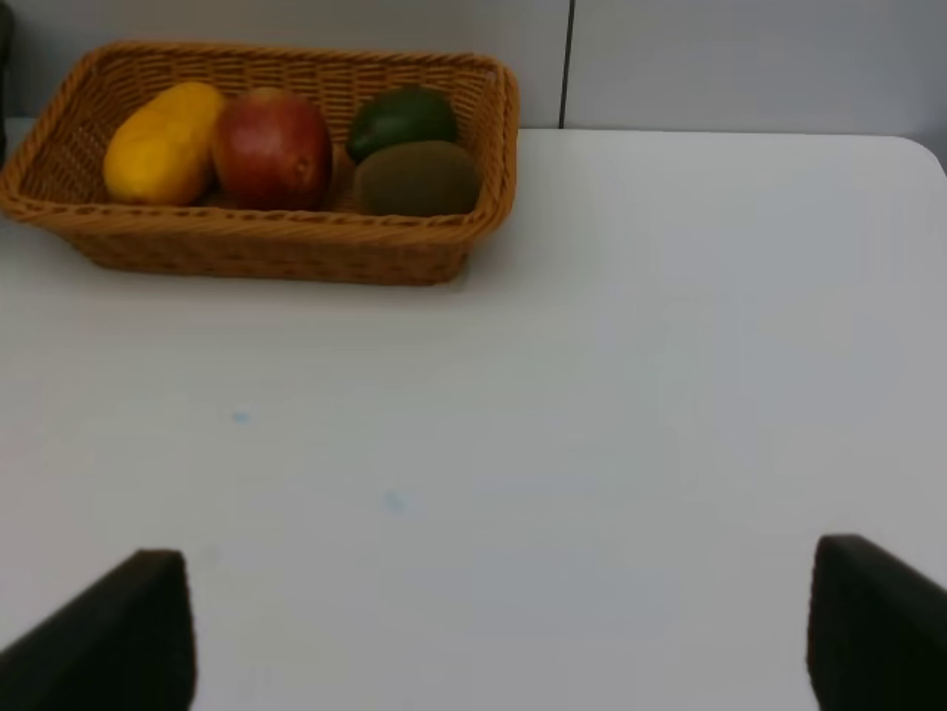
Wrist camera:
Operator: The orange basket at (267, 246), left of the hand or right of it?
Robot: left
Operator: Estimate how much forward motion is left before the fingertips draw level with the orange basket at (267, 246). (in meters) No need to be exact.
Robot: 0.40
